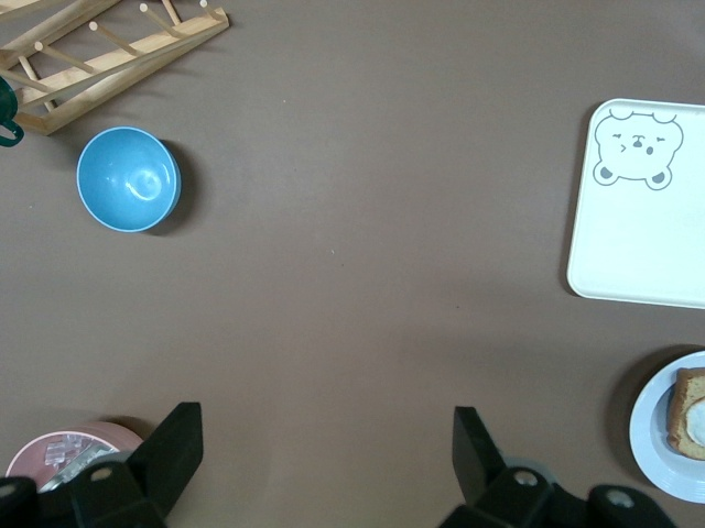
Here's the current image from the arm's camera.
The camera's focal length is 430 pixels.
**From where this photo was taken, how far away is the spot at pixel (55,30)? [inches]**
I'd estimate 22.7in.

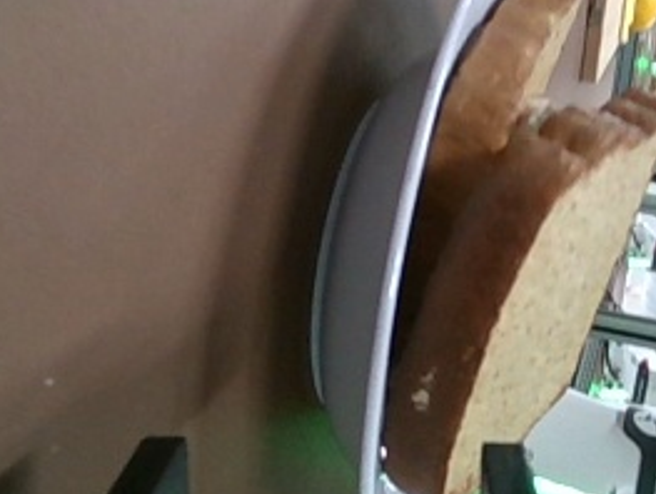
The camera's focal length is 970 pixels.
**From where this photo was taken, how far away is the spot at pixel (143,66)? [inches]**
I'd estimate 6.5in.

